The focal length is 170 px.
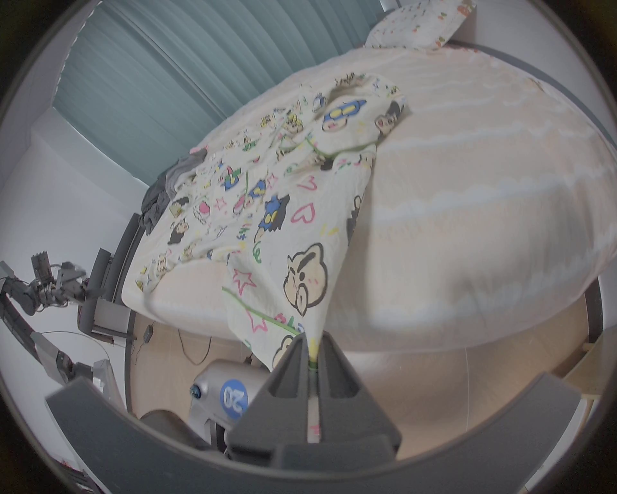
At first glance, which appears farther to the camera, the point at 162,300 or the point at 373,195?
the point at 162,300

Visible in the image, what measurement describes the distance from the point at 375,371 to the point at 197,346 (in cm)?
91.4

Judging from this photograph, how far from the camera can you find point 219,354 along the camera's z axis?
65.8 cm

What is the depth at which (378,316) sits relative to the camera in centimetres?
10.5

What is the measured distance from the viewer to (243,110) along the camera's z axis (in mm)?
864

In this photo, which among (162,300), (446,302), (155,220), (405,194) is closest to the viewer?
(446,302)

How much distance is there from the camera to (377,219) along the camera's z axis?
0.125 m

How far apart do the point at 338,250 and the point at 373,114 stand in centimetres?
16.3

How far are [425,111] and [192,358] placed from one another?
4.221ft

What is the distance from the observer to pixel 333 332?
120mm

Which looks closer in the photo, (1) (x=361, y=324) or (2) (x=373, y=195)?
(1) (x=361, y=324)

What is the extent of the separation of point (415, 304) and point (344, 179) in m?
0.105

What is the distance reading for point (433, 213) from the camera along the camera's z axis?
10.5cm

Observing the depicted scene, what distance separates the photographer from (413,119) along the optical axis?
0.489 feet

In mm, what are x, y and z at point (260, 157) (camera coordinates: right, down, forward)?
(-81, -155, 260)

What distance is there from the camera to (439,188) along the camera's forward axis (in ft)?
0.354

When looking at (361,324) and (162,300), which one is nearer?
(361,324)

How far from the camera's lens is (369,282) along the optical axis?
112 mm

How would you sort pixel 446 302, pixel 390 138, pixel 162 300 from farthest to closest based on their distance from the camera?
1. pixel 162 300
2. pixel 390 138
3. pixel 446 302

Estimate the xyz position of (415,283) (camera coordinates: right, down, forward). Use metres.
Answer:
(0.071, 0.024, 0.097)

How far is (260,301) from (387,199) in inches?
5.04

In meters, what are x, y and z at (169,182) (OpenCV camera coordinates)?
(-0.500, -0.235, 0.469)

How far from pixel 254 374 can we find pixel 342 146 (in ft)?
1.507
